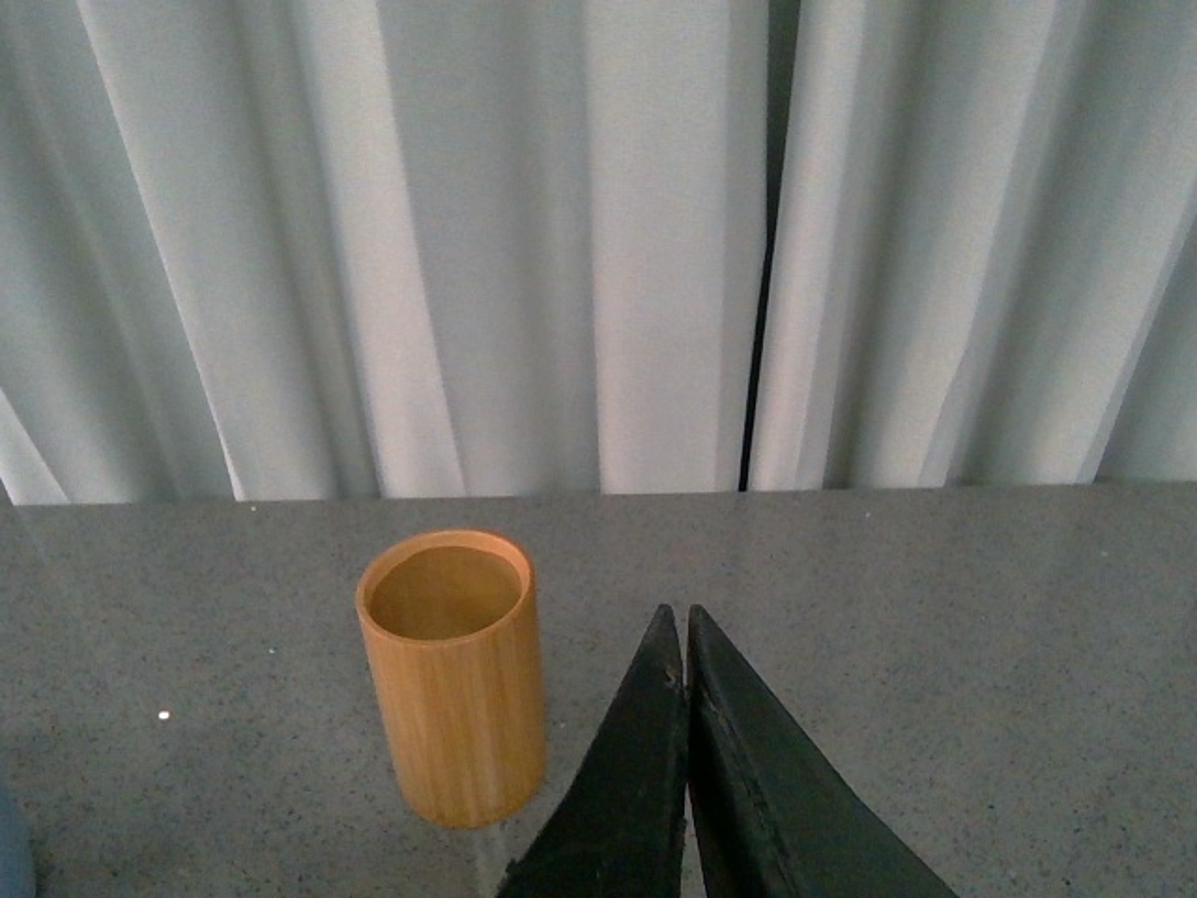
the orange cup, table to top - 5.2 inches.
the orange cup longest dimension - 5.8 inches.
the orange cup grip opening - 3.0 inches.
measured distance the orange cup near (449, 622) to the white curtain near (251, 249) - 12.7 inches.
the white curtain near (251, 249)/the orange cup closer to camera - The orange cup.
